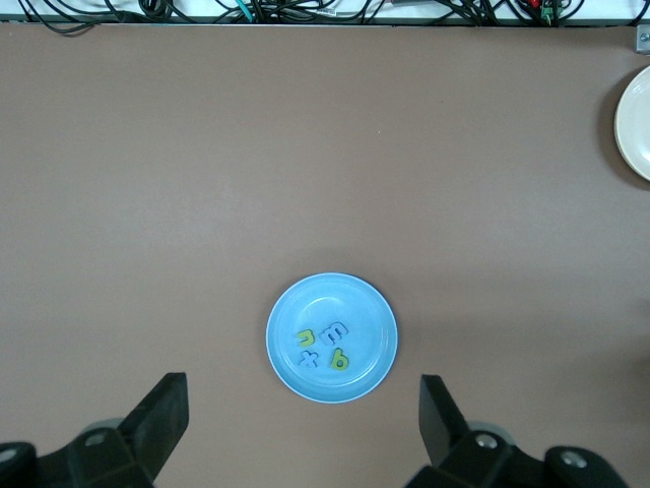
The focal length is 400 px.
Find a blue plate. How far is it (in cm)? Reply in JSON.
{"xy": [368, 305], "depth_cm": 61.5}
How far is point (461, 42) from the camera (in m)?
0.62
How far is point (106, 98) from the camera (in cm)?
62.3
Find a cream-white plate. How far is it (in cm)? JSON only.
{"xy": [635, 122], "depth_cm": 60.9}
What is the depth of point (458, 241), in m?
0.62
